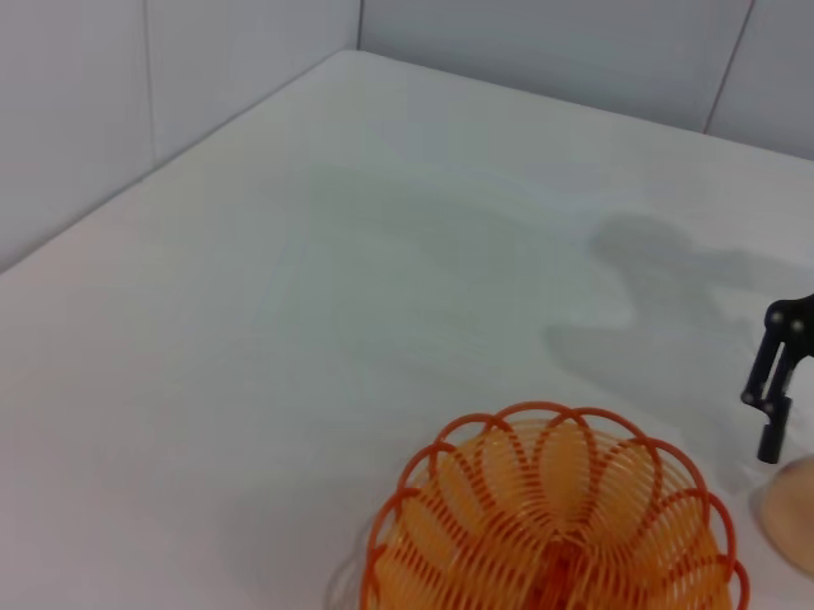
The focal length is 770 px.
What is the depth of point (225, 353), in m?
0.423
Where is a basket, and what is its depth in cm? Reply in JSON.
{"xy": [555, 526], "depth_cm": 34.2}
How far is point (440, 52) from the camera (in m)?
0.837
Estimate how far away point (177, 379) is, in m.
0.402
